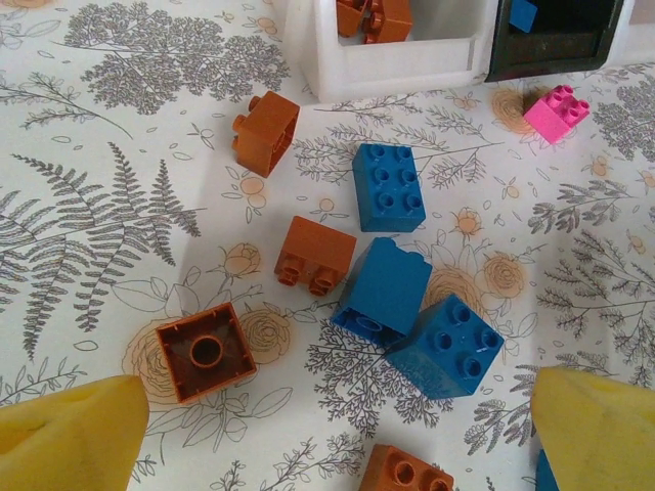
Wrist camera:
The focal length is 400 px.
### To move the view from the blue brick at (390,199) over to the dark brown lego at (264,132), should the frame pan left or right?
Left

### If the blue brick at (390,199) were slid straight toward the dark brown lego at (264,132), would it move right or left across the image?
Left

